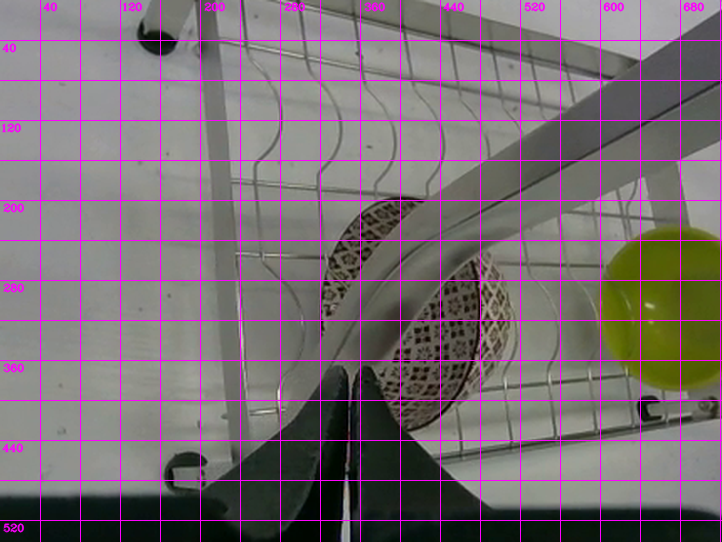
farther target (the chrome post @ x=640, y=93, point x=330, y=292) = point x=330, y=292
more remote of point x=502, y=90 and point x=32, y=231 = point x=502, y=90
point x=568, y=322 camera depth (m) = 0.515
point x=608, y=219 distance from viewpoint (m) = 0.570
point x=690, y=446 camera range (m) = 0.550
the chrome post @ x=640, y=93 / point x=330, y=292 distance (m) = 0.295
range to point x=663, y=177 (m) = 0.598
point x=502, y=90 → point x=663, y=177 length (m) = 0.182
